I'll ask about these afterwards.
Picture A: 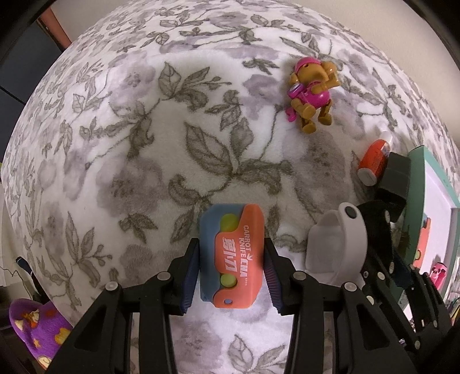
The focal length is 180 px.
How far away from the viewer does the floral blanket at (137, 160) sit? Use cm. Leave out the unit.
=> 13.6
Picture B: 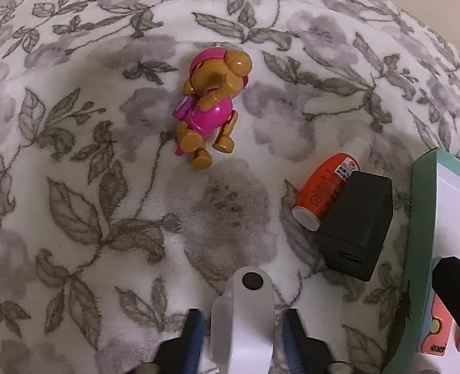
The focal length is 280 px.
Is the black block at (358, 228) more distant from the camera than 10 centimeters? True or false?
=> True
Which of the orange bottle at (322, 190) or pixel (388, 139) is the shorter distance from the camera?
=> orange bottle at (322, 190)
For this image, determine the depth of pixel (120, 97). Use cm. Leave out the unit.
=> 18.6
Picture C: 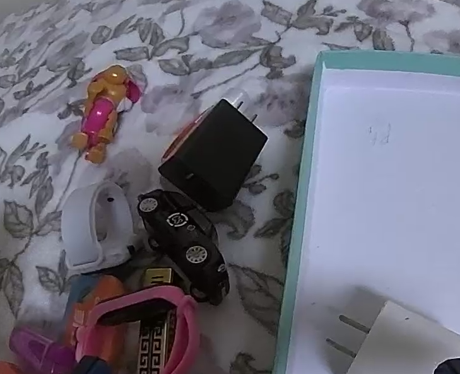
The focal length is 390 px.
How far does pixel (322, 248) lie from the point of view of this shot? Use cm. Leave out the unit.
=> 19.5
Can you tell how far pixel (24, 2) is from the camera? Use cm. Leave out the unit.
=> 61.7
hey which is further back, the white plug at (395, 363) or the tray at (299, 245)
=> tray
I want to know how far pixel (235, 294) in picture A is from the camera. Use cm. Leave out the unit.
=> 9.8
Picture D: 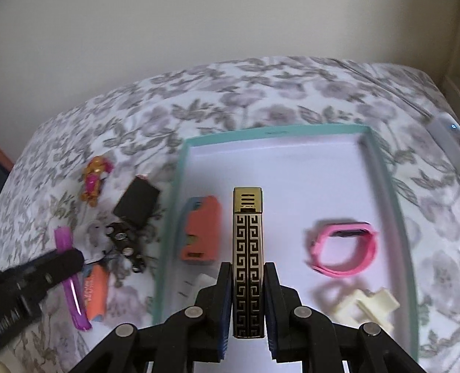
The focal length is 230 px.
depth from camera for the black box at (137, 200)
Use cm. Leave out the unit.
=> 24.6
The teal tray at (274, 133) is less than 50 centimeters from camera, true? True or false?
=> True
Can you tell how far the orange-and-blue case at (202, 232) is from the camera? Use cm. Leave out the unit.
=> 21.4
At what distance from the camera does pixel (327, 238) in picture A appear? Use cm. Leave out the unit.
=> 11.0
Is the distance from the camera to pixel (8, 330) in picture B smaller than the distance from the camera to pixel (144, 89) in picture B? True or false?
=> True
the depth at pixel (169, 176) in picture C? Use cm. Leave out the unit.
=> 22.1
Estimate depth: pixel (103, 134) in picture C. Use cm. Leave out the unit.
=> 26.5
